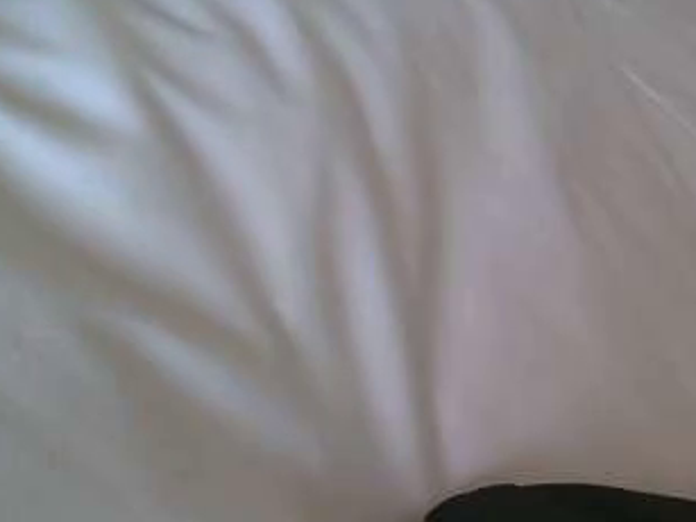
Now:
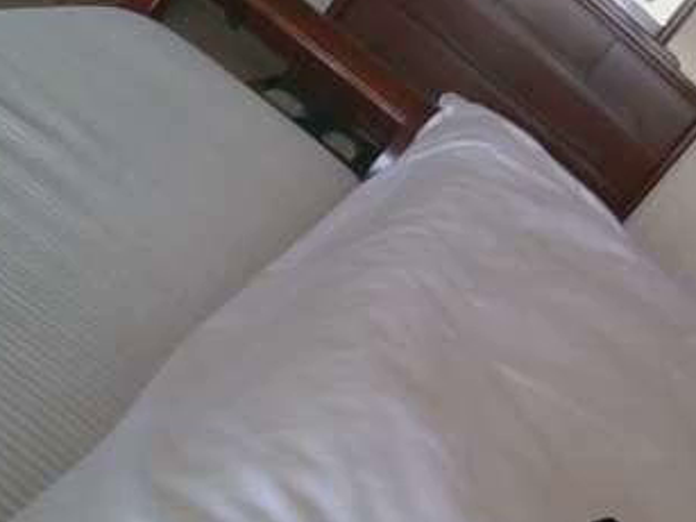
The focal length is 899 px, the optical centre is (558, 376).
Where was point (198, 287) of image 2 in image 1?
out of view
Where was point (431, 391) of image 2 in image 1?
[540, 37]
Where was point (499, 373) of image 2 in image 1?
[625, 74]
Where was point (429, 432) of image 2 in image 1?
[530, 68]
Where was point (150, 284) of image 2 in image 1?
out of view
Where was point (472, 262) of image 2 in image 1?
out of view
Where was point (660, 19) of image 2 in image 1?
out of view
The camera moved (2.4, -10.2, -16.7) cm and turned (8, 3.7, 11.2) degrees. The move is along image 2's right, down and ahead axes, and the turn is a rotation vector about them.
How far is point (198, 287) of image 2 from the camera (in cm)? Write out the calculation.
Same point in image 1: out of view, so can't triangulate
Depth by eye ≈ 83.4 cm
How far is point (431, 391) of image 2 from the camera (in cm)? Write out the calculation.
Same point in image 1: (540, 37)
Lens distortion: small
Without the rotation = (540, 37) rotated by (-8, -3.7, -11.2) degrees = (433, 187)
Disparity in y = 187 − 391 = -204 px
Pixels from centre = 187 − 376 = -189 px
Depth = (focal length × move down − pixels from centre × move ahead) ÷ disparity = (899 × (-10.2) − (-189) × (-16.7)) ÷ (-204) = (-9169.8 − 3156.3) ÷ (-204) = -12326.1 ÷ (-204) = 60.4 cm
